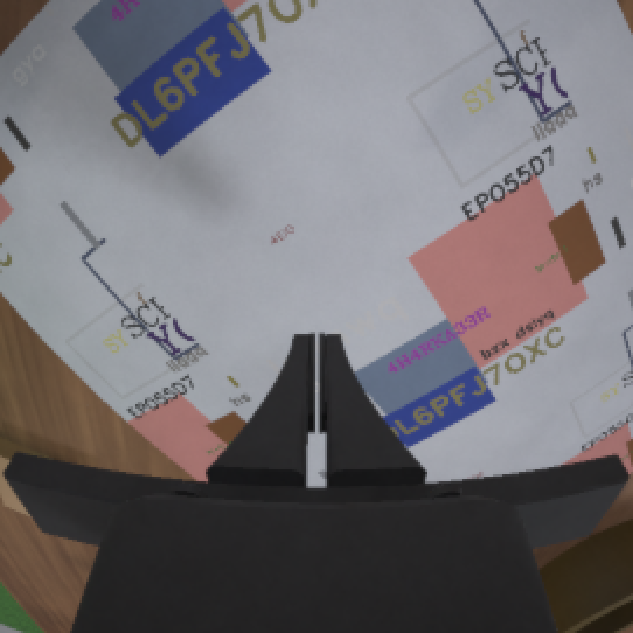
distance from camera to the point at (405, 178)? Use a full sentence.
The range from the camera to the point at (405, 178) is 0.116 metres.
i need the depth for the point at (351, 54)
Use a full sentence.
The point at (351, 54) is at a depth of 0.099 metres.
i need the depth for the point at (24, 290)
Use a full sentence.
The point at (24, 290) sits 0.133 metres from the camera.
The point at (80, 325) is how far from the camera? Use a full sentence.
The point at (80, 325) appears at a camera distance of 0.140 metres.
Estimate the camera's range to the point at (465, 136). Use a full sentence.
The distance between the lens and the point at (465, 136) is 0.111 metres.
